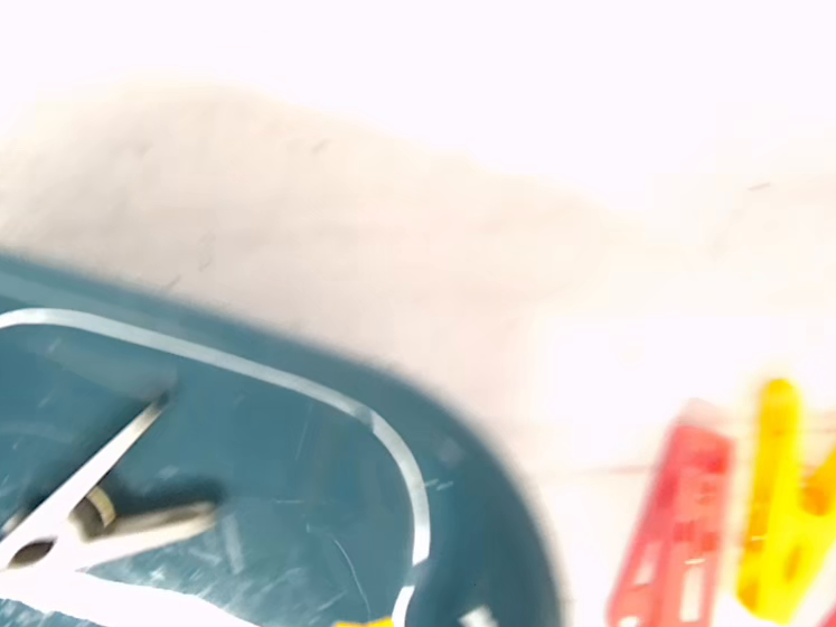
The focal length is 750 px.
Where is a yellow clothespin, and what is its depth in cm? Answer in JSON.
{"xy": [800, 515], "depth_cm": 18.4}
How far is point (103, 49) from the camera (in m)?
0.178
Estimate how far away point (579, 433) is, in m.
0.190
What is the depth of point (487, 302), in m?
0.186
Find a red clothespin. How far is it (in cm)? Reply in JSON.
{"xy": [674, 557], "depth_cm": 19.3}
